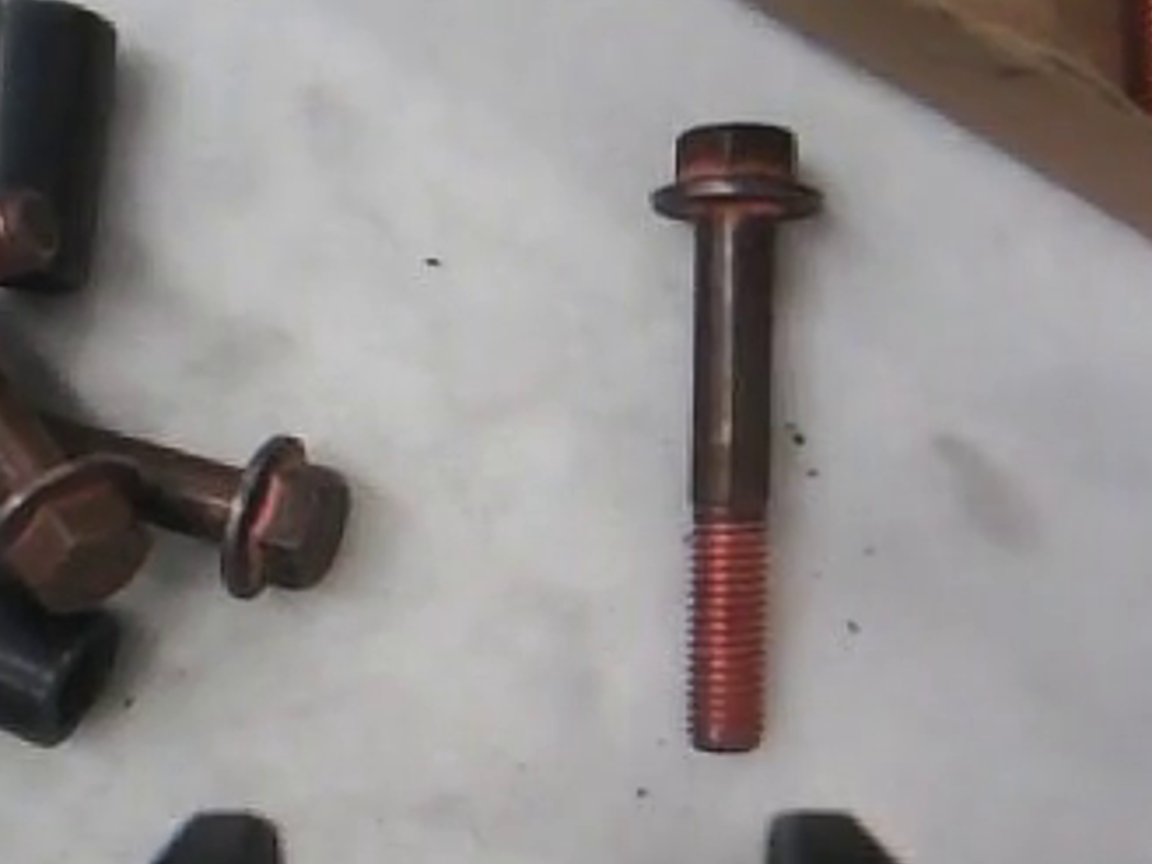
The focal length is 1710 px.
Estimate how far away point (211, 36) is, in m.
0.223
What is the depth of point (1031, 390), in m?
0.209
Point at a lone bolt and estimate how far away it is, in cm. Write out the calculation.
Pixel: (730, 421)
Opposite edges: (738, 124), (738, 750)
Apparent span = 750 - 124 = 626 px
Actual span ≈ 7.4 cm
Depth = focal length · actual span / apparent span = 1710 · 7.4 / 626 = 20.2 cm
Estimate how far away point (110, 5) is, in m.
0.225
